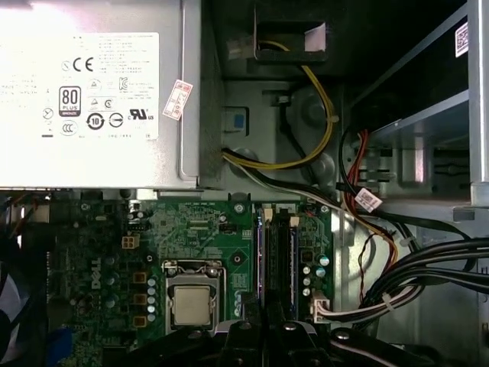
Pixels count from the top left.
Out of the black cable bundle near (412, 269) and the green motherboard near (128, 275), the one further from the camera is the green motherboard.
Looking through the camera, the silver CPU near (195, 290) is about 25 centimeters away.
